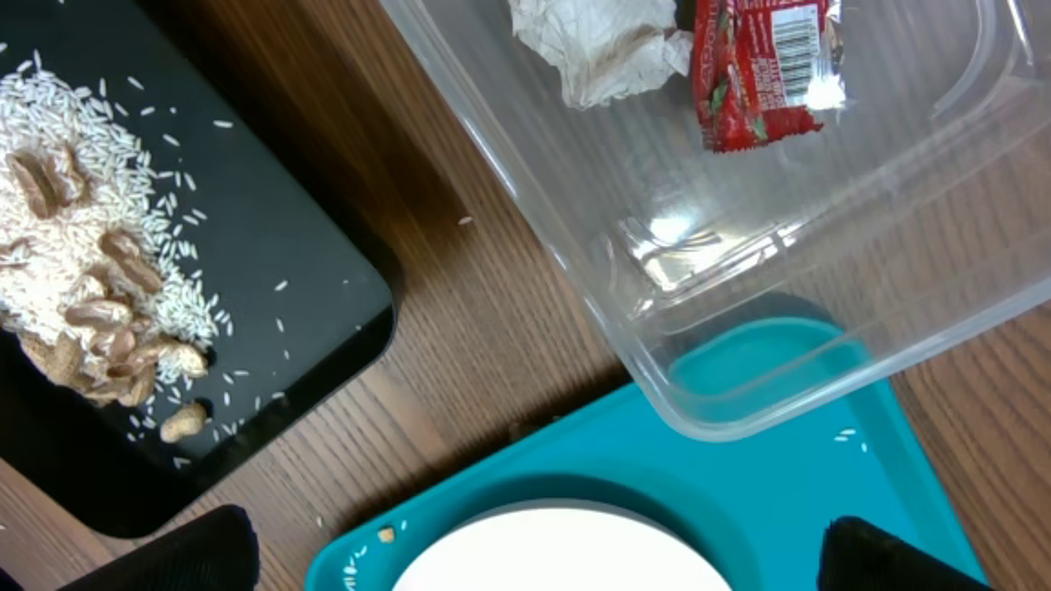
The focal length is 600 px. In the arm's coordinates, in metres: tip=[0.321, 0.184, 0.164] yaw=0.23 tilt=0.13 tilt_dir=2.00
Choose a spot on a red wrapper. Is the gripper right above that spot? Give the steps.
Red wrapper: pixel (763, 51)
Going straight down, the gripper lands at: (548, 278)
Error right in the image: about 0.072 m
Error up in the image: about 0.087 m
Image right, in the arm's axes = (cos(yaw), sin(yaw)) = (cos(0.23), sin(0.23)) = (0.974, 0.228)
Image up, in the arm's axes = (-sin(yaw), cos(yaw)) = (-0.228, 0.974)
Move = error right * image right + error up * image up = 0.072 * (0.974, 0.228) + 0.087 * (-0.228, 0.974) = (0.050, 0.101) m
Target = tip + move = (0.321, 0.184) + (0.050, 0.101) = (0.371, 0.285) m
Length of the move = sqrt(0.050^2 + 0.101^2) = 0.113 m
Lined up (within 0.02 m)? 0.113 >= 0.02, so no
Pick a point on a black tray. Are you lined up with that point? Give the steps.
Black tray: pixel (269, 239)
Going straight down, the gripper lands at: (548, 278)
Error right in the image: about -0.120 m
Error up in the image: about 0.016 m
Image right, in the arm's axes = (cos(yaw), sin(yaw)) = (cos(0.23), sin(0.23)) = (0.974, 0.228)
Image up, in the arm's axes = (-sin(yaw), cos(yaw)) = (-0.228, 0.974)
Move = error right * image right + error up * image up = -0.120 * (0.974, 0.228) + 0.016 * (-0.228, 0.974) = (-0.121, -0.012) m
Target = tip + move = (0.321, 0.184) + (-0.121, -0.012) = (0.200, 0.172) m
Length of the move = sqrt((-0.121)^2 + (-0.012)^2) = 0.122 m
Lined up (within 0.02 m)? 0.122 >= 0.02, so no
